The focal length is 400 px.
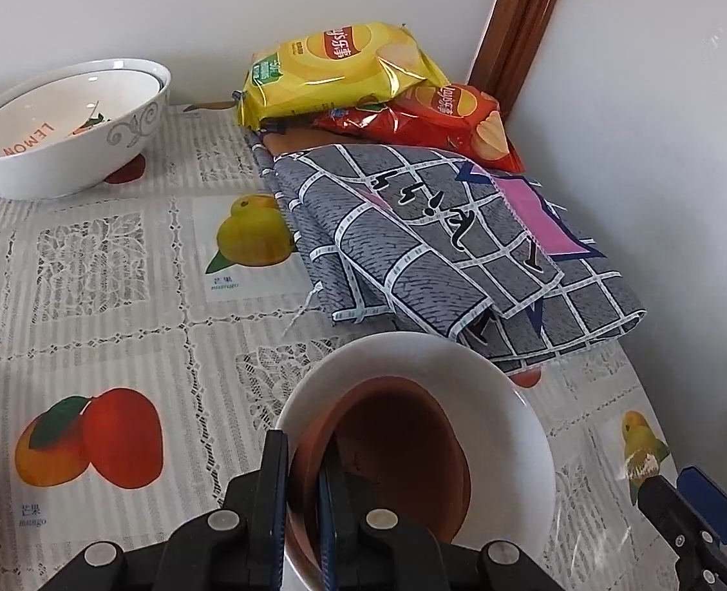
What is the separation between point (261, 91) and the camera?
0.306 m

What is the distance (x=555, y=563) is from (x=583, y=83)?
515 mm

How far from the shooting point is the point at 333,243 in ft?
0.770

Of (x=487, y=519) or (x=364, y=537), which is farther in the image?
(x=487, y=519)

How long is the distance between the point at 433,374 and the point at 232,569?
129 millimetres

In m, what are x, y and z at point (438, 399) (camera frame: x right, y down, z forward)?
(0.035, 0.046, 0.174)

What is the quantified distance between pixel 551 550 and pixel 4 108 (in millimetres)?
553

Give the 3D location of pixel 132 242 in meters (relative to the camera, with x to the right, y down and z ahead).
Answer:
(-0.150, -0.039, 0.228)

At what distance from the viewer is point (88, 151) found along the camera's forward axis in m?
0.204

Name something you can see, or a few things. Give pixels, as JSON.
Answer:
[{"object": "folded grey cloth", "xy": [434, 243]}]

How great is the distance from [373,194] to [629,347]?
1.271 feet

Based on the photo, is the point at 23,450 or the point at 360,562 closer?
the point at 360,562

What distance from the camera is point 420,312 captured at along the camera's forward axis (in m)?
0.181

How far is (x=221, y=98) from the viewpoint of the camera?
1.325ft

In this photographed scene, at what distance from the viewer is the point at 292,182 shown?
0.798ft

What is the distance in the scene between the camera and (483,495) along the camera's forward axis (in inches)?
6.22

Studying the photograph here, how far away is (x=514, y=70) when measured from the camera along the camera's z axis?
47.7 centimetres

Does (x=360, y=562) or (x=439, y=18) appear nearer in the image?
(x=360, y=562)
